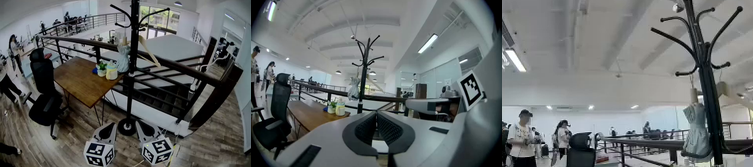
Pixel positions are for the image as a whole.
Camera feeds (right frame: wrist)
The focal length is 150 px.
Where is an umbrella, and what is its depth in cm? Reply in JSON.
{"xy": [696, 131], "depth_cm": 52.2}
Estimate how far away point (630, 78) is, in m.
5.43
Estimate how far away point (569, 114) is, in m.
4.85
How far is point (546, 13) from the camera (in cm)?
246.1
